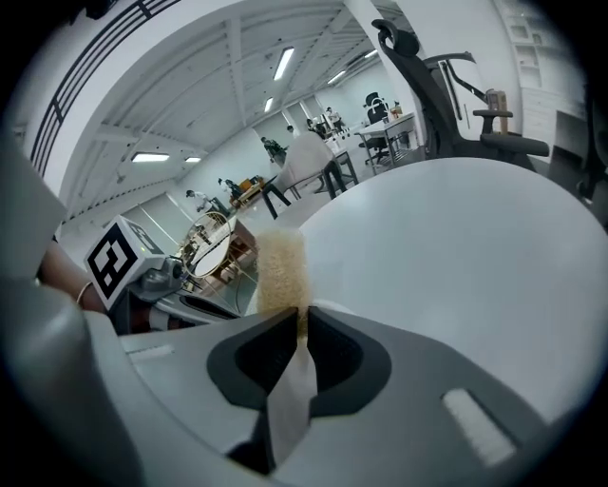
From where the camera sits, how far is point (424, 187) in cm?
16.9

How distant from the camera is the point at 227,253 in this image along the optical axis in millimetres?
977

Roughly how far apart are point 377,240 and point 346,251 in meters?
0.041

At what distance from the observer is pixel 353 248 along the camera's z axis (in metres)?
0.176

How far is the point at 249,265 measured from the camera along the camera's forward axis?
5.763 feet

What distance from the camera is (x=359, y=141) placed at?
3628mm

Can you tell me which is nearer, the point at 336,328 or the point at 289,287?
the point at 336,328

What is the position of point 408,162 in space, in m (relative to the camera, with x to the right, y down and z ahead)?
(1.279, -0.968, 1.429)

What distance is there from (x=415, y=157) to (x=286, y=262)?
85.97 inches

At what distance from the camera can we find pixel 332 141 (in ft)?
4.289

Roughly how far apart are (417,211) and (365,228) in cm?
7.2

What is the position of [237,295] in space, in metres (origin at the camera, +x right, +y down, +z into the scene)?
(-0.759, 0.618, 1.487)

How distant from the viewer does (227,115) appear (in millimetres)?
3084

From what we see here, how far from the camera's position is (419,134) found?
141.0cm

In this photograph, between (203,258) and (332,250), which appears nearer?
(332,250)

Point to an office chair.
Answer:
(428, 89)

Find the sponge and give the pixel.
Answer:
[282, 271]

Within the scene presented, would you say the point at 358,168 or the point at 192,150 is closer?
the point at 358,168

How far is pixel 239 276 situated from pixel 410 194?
6.256ft
